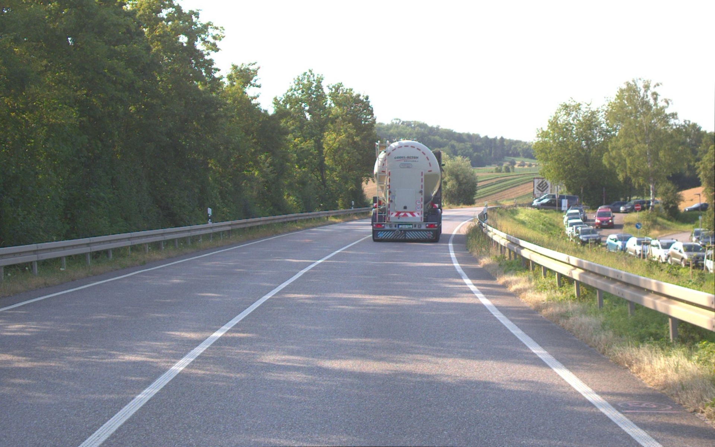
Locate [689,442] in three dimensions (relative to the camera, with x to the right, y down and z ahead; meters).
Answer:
(2.22, 1.47, 8.47)

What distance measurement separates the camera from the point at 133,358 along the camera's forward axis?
12.7 meters

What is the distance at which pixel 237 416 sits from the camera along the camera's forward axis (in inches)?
365

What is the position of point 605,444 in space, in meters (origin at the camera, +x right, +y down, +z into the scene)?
(1.62, 1.45, 8.26)

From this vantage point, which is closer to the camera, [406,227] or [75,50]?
[75,50]

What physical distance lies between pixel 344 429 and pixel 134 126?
3614 cm

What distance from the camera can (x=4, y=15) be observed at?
29.0 metres

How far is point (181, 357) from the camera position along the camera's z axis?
12.8 m

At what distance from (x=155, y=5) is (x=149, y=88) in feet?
16.0

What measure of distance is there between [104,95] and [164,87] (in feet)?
11.3

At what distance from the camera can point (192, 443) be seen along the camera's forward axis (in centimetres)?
824

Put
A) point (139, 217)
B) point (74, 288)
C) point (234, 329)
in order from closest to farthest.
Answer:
1. point (234, 329)
2. point (74, 288)
3. point (139, 217)

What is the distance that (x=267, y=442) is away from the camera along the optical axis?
8300 mm

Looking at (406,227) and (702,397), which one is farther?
(406,227)

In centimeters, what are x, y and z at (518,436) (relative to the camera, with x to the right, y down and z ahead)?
(109, 144, 849)

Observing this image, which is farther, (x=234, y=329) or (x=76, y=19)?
(x=76, y=19)

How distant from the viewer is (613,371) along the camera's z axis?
1209 cm

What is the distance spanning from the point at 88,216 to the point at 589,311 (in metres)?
23.6

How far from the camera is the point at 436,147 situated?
47.2 meters

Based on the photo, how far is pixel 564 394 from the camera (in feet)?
34.6

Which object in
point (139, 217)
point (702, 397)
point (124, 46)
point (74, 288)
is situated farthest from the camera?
point (139, 217)

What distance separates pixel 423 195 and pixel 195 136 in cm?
914

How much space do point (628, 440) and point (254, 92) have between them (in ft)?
188
